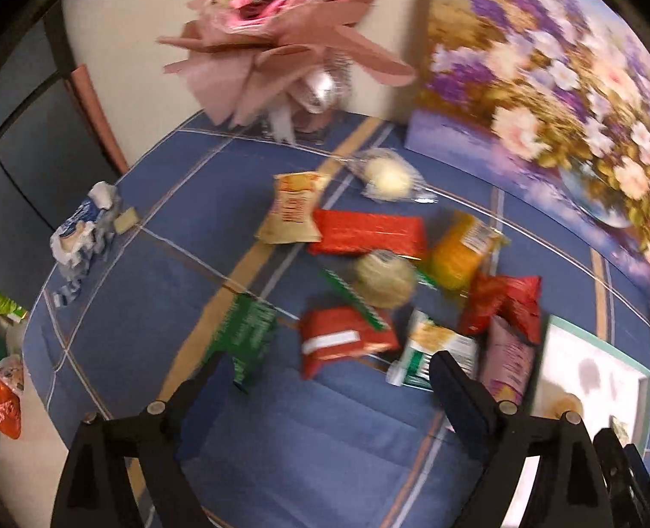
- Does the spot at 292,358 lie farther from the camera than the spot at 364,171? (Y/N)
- N.
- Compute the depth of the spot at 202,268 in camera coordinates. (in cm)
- 27 cm.
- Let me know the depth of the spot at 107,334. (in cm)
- 23 cm.
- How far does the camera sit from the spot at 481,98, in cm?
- 25 cm.
